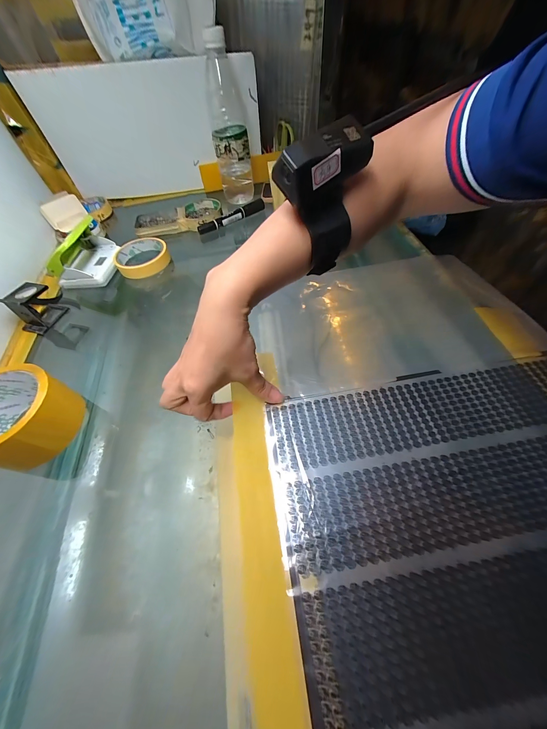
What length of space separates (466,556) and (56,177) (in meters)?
0.900

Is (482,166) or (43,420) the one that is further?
(43,420)

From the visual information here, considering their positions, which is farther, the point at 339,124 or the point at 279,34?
the point at 279,34

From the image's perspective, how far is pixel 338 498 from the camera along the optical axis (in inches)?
8.68

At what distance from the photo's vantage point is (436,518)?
0.207 meters

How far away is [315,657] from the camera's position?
0.170 m

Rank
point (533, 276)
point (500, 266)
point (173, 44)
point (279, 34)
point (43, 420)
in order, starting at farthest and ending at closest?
point (500, 266)
point (533, 276)
point (279, 34)
point (173, 44)
point (43, 420)

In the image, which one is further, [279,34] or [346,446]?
[279,34]

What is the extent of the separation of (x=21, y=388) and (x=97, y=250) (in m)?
0.298

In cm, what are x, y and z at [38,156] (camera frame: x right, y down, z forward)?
(-47.9, -42.3, 52.1)

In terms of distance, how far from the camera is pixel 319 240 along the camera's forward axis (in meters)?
0.209

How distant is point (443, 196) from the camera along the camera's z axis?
0.210 m

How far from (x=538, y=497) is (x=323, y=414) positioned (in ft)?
0.604

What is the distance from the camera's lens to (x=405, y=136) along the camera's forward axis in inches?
7.78

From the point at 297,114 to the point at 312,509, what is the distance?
829mm

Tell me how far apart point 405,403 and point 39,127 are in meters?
0.818

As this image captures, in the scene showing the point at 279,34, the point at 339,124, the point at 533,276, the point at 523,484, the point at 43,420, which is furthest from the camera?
the point at 533,276

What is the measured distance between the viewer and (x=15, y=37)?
534 millimetres

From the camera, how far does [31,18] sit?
51.2 centimetres

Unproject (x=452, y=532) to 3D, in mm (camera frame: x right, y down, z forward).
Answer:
(141, 132, 201)

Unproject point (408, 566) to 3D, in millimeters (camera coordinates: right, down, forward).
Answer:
(101, 152, 192)

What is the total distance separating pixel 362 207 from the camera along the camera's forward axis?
210 millimetres

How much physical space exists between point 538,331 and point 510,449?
0.576 ft
